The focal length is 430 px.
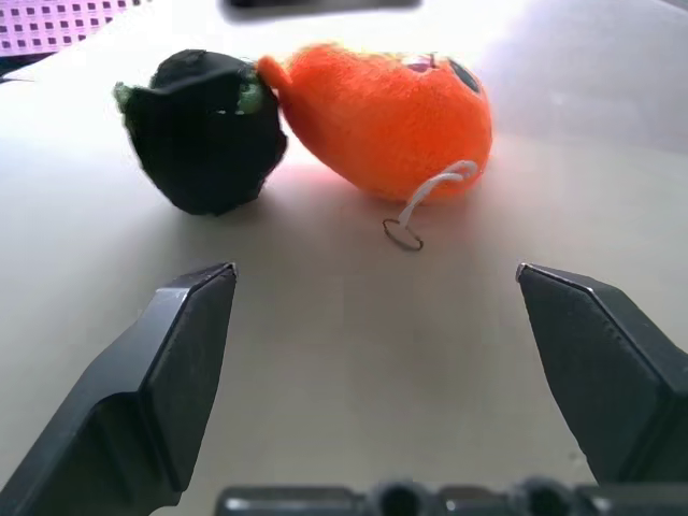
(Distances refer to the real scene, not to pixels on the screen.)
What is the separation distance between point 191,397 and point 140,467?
1.3cm

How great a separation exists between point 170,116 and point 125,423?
0.392 feet

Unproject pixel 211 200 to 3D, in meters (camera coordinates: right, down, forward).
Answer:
(-0.053, -0.024, 0.169)

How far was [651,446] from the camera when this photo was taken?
63 mm

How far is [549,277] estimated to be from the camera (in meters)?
0.092

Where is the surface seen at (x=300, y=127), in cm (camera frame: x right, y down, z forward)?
(-1.8, -5.5, 17.3)

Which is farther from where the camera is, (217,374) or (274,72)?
(274,72)

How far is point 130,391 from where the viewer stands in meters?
0.059

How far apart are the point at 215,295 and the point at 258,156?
0.089 m

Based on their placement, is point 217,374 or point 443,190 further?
point 443,190

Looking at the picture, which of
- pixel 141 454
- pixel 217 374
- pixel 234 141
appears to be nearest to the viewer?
pixel 141 454

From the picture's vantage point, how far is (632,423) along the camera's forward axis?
65 millimetres

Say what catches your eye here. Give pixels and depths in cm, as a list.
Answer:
- small orange plush toy (382,119): 15.6 cm

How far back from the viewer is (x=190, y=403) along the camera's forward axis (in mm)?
73

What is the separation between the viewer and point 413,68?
0.510ft

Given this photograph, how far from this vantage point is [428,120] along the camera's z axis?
15.4 centimetres

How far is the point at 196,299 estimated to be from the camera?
78mm
